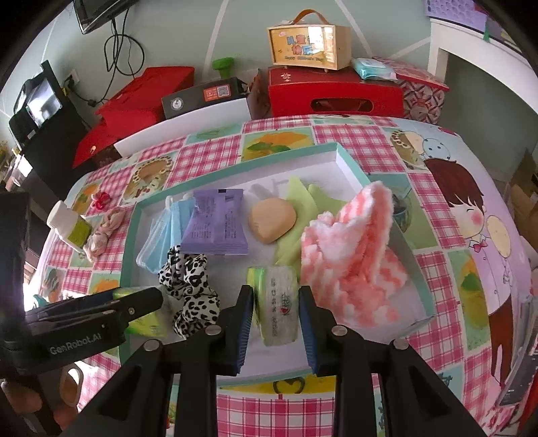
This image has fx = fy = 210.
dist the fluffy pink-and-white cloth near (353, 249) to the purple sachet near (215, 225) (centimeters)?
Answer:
Roughly 12.9cm.
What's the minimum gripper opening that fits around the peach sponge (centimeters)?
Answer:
Roughly 4.8cm.
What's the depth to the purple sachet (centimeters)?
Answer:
Roughly 19.5cm.
